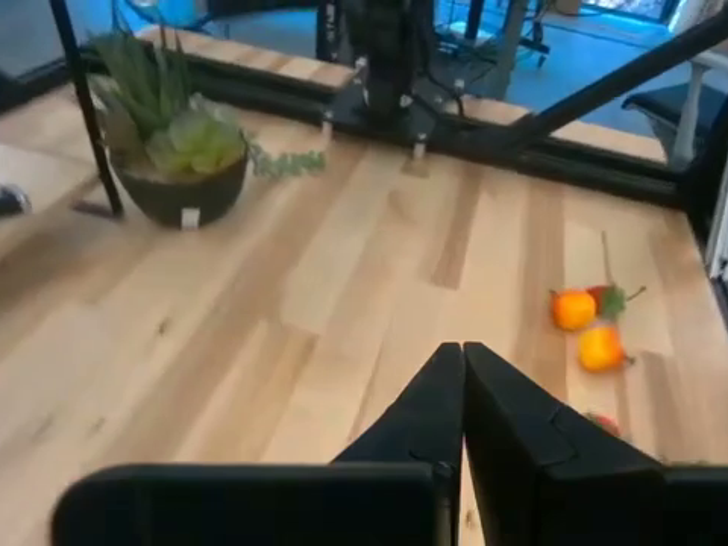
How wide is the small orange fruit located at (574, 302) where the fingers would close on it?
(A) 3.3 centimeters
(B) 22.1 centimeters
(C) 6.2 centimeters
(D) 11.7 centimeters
A
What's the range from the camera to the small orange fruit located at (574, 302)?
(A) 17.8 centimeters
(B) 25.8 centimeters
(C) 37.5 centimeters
C
